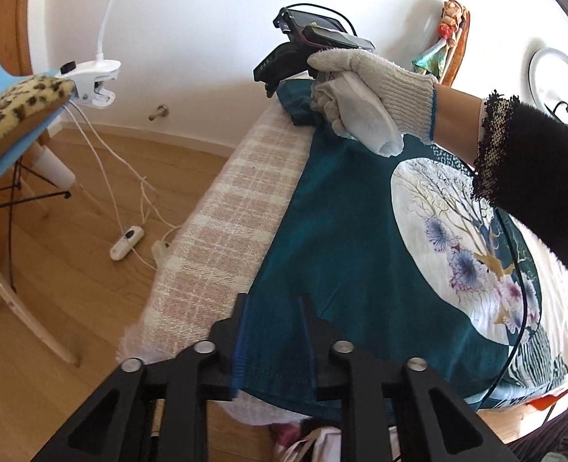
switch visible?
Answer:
yes
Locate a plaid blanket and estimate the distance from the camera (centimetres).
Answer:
(x=239, y=192), 19.5 centimeters
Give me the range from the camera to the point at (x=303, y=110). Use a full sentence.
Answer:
As far as I can tell, the point at (x=303, y=110) is 27.9 centimeters from the camera.
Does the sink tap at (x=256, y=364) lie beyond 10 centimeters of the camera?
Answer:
This photo doesn't show any sink tap.
